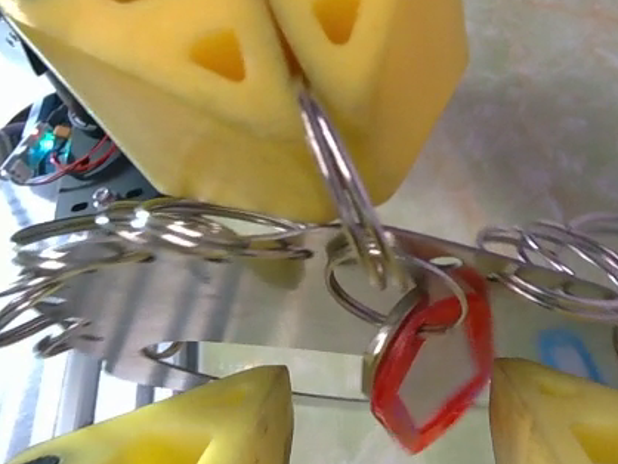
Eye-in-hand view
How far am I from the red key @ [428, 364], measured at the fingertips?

10 millimetres

